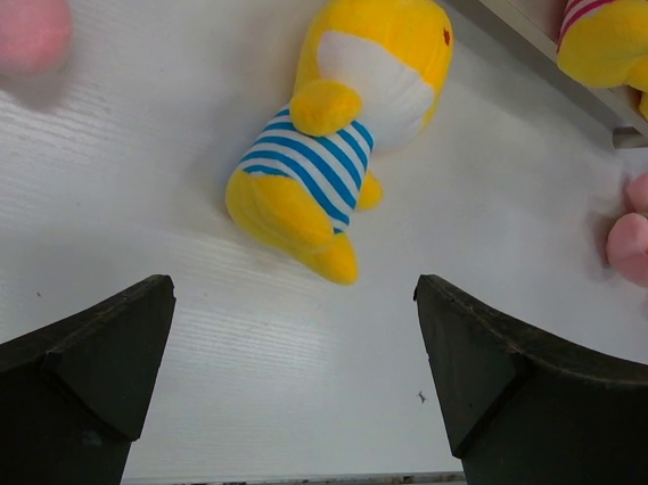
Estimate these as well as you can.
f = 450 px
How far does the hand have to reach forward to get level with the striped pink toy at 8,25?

approx. 3.5 inches

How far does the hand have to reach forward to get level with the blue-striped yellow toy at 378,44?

approx. 5.6 inches

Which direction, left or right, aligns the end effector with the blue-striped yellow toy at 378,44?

right

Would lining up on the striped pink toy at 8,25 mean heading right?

no

